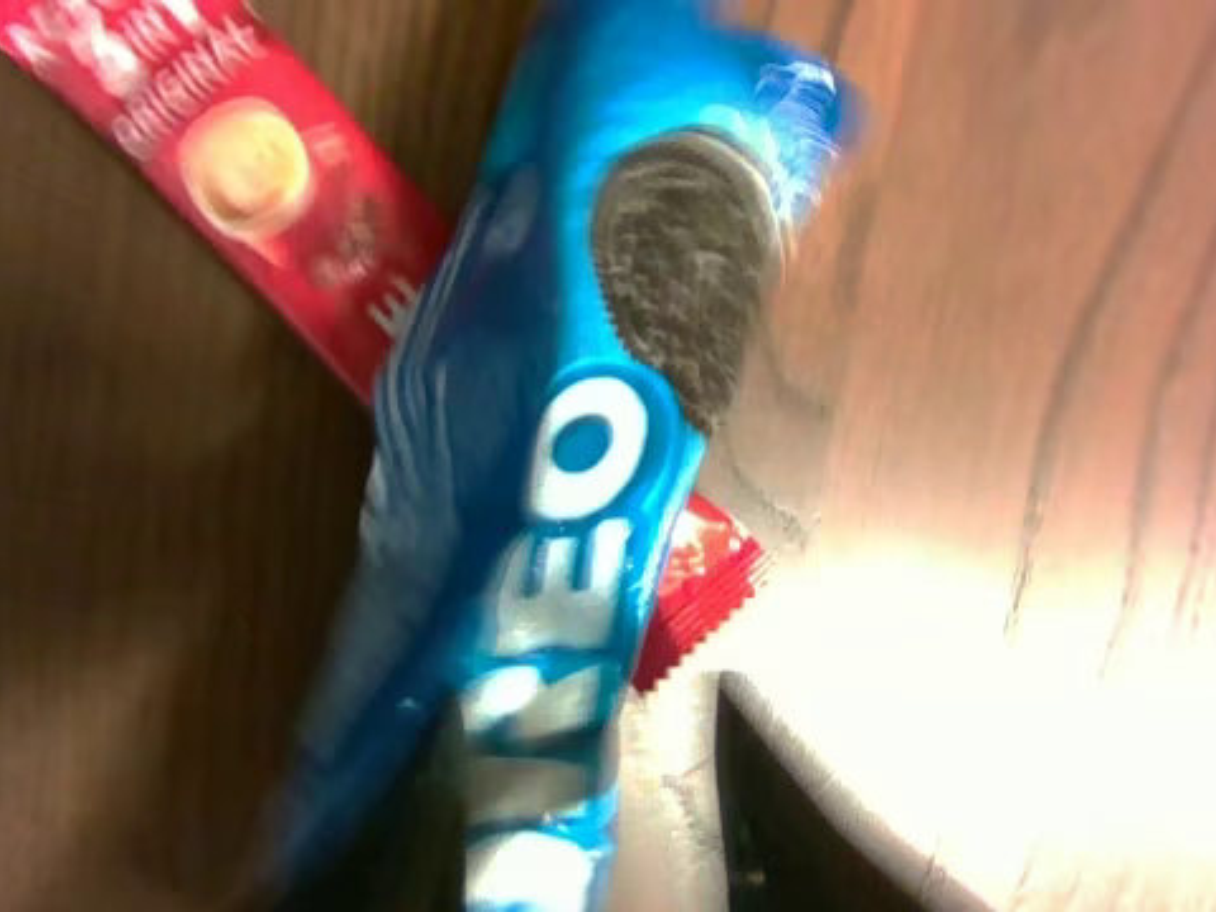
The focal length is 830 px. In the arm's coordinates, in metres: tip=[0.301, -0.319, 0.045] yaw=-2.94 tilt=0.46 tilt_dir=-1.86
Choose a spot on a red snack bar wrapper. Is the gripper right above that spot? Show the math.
Red snack bar wrapper: at (176, 74)
Going straight down, the gripper lands at: (502, 638)
Error right in the picture ≈ -0.050 m
Error up in the picture ≈ 0.090 m
Picture right, in the arm's axes = (cos(yaw), sin(yaw)) = (cos(-2.94), sin(-2.94)) = (-0.980, -0.200)
Picture up, in the arm's axes = (-sin(yaw), cos(yaw)) = (0.200, -0.980)
Move = error right * picture right + error up * picture up = -0.050 * (-0.980, -0.200) + 0.090 * (0.200, -0.980) = (0.067, -0.078) m
Target = tip + move = (0.301, -0.319) + (0.067, -0.078) = (0.368, -0.397) m
Length of the move = sqrt(0.067^2 + (-0.078)^2) = 0.103 m
Lined up (within 0.02 m)? 0.103 >= 0.02, so no
